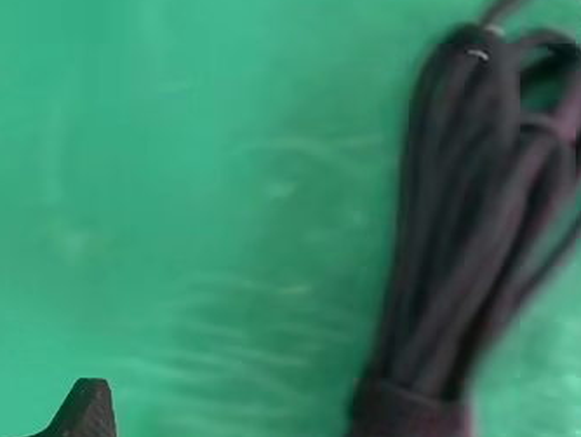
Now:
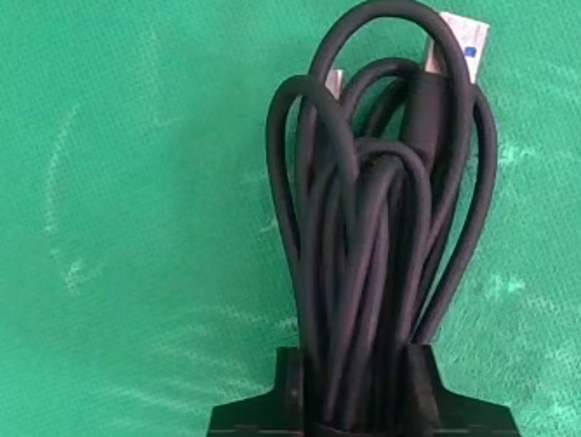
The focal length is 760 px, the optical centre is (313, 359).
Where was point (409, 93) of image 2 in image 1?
moved
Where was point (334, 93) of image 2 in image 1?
moved
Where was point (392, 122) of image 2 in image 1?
moved
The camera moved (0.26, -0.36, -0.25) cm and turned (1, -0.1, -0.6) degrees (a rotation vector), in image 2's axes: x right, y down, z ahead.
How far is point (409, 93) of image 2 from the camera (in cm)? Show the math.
Same point in image 1: it moved, so can't triangulate
Depth ≈ 15.1 cm
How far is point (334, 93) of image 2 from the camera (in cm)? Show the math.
Same point in image 1: it moved, so can't triangulate
Depth ≈ 15.1 cm
